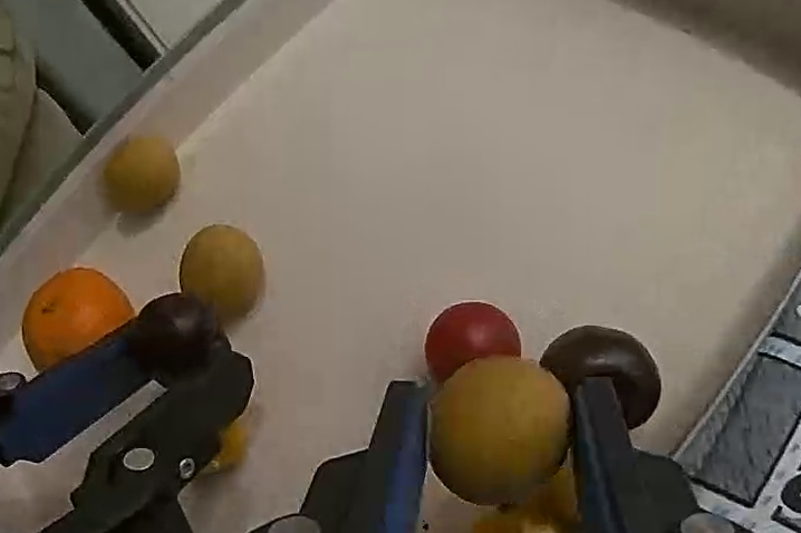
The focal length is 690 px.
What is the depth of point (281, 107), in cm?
23.8
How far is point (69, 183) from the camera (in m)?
0.208
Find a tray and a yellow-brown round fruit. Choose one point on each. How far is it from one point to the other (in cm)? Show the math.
Tray: pixel (546, 100), depth ≈ 21.5 cm
Yellow-brown round fruit: pixel (502, 407), depth ≈ 10.9 cm
Gap in the image plane ≈ 7.2 cm
Depth gap = 21.5 - 10.9 = 10.6 cm
Distance = sqrt(gap in the image plane^2 + depth gap^2) = sqrt(7.2^2 + 10.6^2) = 12.8 cm
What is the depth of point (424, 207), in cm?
20.5
